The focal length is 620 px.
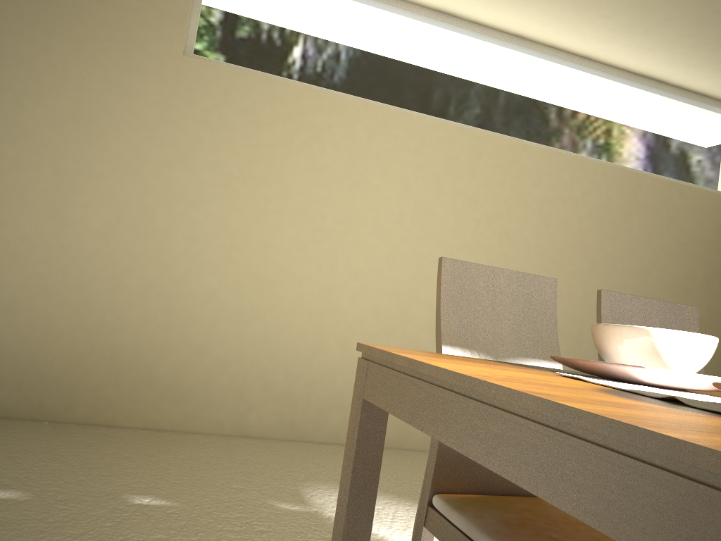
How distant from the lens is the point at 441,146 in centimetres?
423

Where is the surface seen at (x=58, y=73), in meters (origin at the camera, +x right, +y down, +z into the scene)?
(-1.69, -1.10, 3.50)

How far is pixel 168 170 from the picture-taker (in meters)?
3.67

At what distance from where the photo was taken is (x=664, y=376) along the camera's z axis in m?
1.09

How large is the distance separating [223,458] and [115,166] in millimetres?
1750

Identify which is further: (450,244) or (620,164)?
(620,164)

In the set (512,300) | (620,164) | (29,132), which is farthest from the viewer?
(620,164)

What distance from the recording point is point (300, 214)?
3913 mm

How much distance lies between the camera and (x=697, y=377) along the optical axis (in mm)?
1106

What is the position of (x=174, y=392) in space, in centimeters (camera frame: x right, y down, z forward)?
(-109, 71, 366)

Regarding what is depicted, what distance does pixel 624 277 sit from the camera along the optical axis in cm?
468

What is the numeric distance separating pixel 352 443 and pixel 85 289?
2778mm

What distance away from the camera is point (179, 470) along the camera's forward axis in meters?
2.91

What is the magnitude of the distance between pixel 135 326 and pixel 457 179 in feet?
7.44

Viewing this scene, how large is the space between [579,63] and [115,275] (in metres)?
3.62

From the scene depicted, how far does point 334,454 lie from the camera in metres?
3.68

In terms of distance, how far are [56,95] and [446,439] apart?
3.42 m

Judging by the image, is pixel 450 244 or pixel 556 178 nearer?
pixel 450 244

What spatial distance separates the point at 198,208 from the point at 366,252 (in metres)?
1.08

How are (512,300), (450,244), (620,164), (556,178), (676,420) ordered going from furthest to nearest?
(620,164) > (556,178) > (450,244) > (512,300) > (676,420)

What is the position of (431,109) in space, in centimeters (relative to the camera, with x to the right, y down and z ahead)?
(50, -112, 433)

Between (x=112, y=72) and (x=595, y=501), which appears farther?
(x=112, y=72)

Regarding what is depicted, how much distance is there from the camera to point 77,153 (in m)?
3.52
